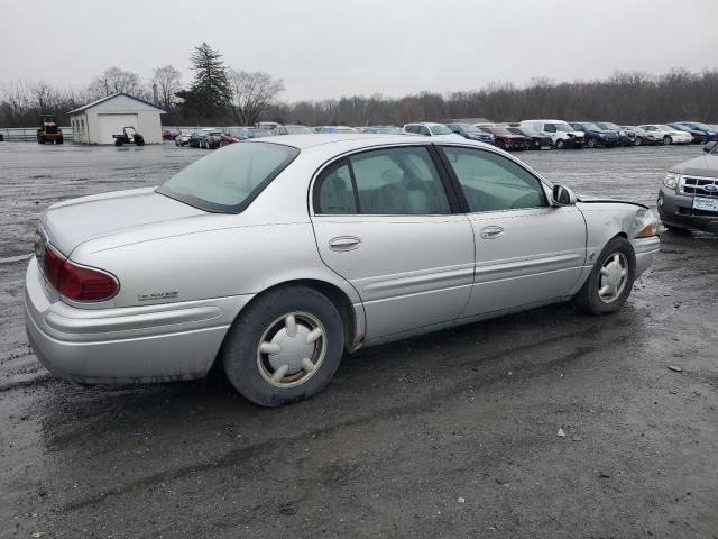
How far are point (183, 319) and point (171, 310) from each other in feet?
0.26

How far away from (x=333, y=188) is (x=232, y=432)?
4.92 ft

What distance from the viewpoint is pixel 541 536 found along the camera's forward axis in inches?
98.8

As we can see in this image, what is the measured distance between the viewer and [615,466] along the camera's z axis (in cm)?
300

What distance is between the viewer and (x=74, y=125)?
198ft

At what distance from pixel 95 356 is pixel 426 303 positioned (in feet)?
6.47

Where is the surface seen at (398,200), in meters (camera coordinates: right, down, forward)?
(0.25, -0.44, 3.88)

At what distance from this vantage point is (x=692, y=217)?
8.45m

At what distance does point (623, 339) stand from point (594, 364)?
610mm

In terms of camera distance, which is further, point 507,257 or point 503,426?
point 507,257

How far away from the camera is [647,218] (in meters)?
5.22

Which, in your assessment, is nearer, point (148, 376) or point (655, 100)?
point (148, 376)

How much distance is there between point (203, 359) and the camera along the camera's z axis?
10.6ft

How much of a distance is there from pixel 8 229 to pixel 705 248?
10.0 meters

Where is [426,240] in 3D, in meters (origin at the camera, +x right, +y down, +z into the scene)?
(0.43, -0.18, 3.85)

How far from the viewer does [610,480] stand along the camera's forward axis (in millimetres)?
2893

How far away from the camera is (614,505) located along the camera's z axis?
8.87 ft

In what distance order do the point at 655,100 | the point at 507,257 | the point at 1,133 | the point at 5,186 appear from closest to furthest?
the point at 507,257
the point at 5,186
the point at 1,133
the point at 655,100

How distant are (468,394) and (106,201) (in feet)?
8.66

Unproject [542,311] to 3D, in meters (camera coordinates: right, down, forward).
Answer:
(1.59, 0.37, 5.32)

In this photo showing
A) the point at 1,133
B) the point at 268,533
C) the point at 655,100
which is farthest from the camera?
the point at 655,100

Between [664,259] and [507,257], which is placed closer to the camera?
[507,257]

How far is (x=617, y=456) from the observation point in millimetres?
3088
